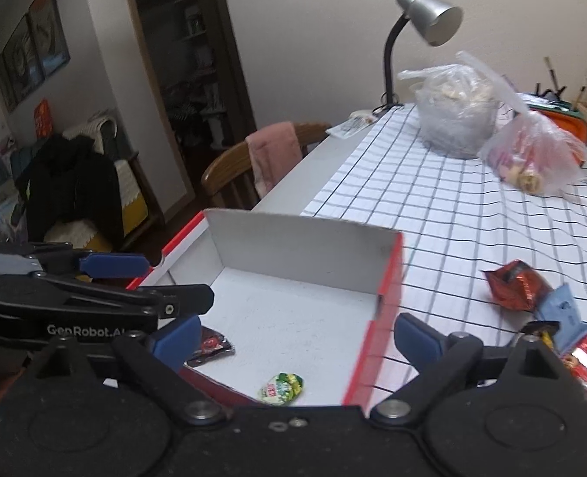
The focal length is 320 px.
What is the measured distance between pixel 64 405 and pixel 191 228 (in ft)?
1.306

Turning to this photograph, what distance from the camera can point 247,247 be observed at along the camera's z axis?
45.8cm

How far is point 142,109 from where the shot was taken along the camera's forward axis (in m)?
1.852

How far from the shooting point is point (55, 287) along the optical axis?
118 mm

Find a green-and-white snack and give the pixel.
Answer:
[282,387]

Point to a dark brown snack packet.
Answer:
[209, 344]

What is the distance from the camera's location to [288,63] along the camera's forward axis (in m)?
1.114

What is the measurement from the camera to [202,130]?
3343 mm

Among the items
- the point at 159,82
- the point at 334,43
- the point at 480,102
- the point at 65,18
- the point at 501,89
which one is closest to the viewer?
the point at 501,89

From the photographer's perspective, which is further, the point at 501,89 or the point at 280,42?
the point at 280,42

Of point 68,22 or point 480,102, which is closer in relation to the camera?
point 480,102

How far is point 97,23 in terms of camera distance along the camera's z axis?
4.444 feet

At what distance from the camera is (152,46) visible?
2757 millimetres

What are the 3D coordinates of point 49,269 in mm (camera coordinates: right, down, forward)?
(-158, 20, 165)

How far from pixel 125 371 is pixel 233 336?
340 millimetres

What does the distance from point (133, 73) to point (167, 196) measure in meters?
0.909

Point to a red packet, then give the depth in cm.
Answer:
[517, 286], 29.9 cm

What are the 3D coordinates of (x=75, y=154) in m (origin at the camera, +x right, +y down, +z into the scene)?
(-1.226, -0.471, 1.478)

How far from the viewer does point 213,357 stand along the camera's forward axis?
0.374 m

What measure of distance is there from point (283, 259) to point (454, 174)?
0.418 meters
